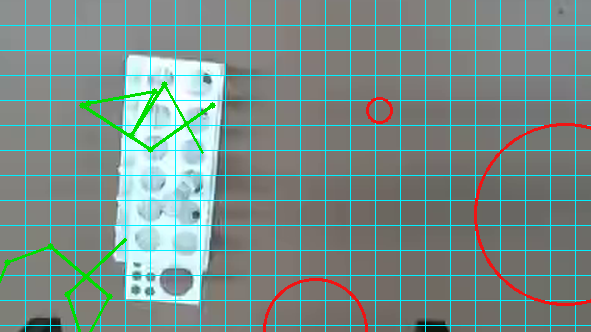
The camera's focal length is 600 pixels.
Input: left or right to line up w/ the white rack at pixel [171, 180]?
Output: left
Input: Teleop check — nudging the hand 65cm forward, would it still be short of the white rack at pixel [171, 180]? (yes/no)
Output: no
